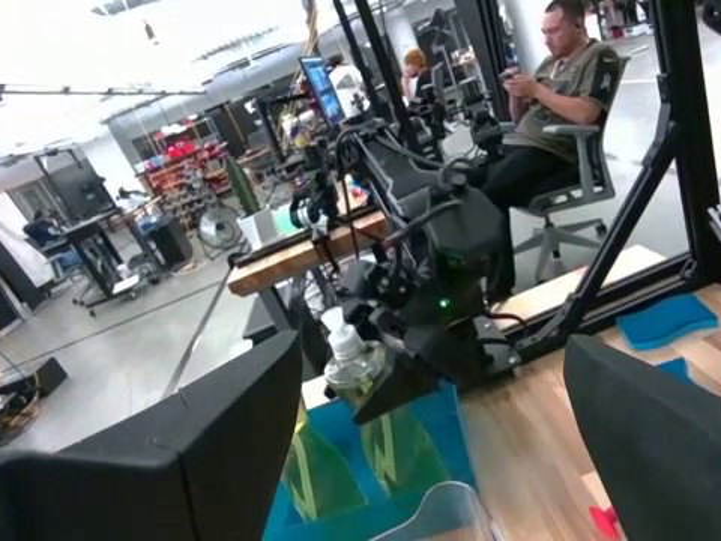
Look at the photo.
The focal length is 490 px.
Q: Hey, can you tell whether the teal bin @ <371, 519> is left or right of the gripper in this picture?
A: left
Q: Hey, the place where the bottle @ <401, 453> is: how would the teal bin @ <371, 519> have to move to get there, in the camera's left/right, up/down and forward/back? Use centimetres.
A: 3.0 centimeters right, 6.9 centimeters up, 0.4 centimeters back
